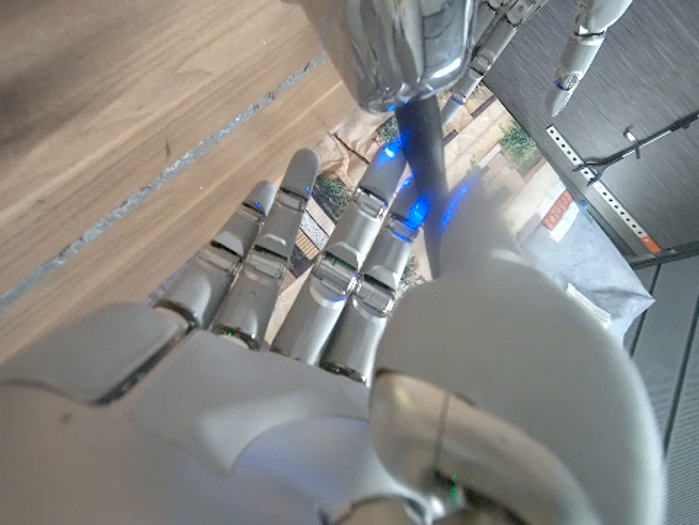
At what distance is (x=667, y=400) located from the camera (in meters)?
1.328

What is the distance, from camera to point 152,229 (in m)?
0.331

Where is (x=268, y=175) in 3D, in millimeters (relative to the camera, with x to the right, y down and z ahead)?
(-139, -135, 542)

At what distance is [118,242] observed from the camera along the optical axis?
0.961 ft

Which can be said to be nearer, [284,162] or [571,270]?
[284,162]

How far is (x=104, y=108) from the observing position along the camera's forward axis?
7.04 inches

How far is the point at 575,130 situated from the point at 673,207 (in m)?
0.535

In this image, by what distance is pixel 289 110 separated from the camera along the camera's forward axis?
1.365ft

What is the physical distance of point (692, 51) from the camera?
1.381m

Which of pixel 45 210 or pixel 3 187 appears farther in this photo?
pixel 45 210

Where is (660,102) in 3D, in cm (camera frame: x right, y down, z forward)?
(124.0, -59.2, 150.3)

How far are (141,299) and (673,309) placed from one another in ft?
6.800

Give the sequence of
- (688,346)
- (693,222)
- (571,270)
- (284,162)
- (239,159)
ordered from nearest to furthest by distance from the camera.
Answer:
(239,159), (284,162), (571,270), (688,346), (693,222)

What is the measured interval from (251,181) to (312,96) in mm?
143

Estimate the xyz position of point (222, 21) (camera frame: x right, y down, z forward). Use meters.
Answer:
(-0.085, -0.147, 0.212)

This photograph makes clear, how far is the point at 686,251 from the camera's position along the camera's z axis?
176.3 cm

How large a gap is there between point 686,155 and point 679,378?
0.849 meters

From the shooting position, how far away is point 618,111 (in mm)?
1593

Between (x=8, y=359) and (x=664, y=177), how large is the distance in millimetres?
2225

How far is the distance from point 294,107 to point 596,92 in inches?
67.00

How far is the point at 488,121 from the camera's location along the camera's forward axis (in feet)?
2.847

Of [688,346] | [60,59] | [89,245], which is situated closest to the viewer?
[60,59]

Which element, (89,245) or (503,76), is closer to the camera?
(89,245)
